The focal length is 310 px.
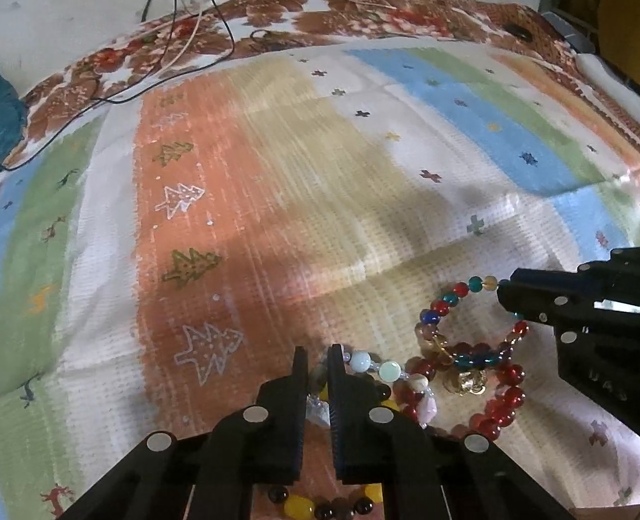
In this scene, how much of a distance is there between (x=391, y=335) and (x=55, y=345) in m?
0.22

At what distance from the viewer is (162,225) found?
20.9cm

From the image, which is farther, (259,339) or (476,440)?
(259,339)

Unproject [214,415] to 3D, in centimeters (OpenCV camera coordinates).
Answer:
(-5.3, 7.8, 13.6)

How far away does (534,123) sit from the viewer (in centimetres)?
31.1

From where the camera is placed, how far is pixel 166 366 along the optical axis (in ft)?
0.49

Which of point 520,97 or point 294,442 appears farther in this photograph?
point 520,97

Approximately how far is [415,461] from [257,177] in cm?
22.1

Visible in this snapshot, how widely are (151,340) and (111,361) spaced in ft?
0.10

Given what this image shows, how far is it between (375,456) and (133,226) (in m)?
0.23

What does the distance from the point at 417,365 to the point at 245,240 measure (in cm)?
13.1

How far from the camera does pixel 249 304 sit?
172 millimetres

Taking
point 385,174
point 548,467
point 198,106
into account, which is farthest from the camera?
point 198,106

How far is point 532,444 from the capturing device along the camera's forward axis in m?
0.12

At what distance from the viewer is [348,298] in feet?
0.57

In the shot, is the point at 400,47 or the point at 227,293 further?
the point at 400,47

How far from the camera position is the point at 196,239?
0.20 metres

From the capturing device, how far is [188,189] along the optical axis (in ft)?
0.76

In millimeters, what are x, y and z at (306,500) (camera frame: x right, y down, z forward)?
(-6, 110, 110)

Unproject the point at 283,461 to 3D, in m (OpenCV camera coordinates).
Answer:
(-0.009, 0.049, 0.063)

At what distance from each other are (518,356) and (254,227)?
0.19 metres

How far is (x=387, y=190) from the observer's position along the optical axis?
0.725ft

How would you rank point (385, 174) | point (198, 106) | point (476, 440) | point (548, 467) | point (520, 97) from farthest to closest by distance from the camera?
1. point (520, 97)
2. point (198, 106)
3. point (385, 174)
4. point (548, 467)
5. point (476, 440)
